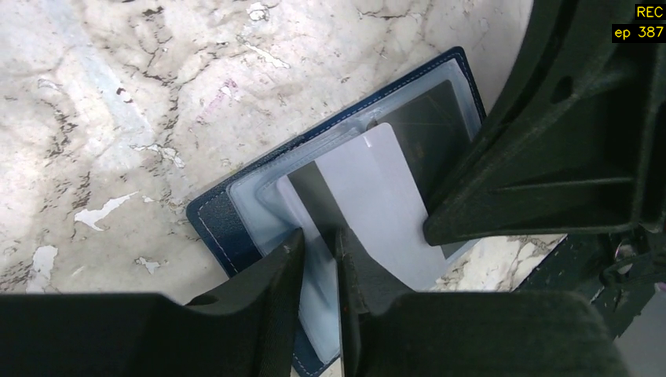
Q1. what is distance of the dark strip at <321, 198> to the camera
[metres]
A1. 0.148

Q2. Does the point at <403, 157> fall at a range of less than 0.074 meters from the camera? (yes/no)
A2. no

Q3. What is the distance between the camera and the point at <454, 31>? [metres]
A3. 0.184

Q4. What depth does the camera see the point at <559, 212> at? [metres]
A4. 0.147

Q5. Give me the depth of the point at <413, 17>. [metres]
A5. 0.171

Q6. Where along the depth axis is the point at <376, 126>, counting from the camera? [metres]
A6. 0.163

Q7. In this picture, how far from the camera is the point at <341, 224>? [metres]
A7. 0.153

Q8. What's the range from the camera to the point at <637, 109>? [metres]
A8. 0.113

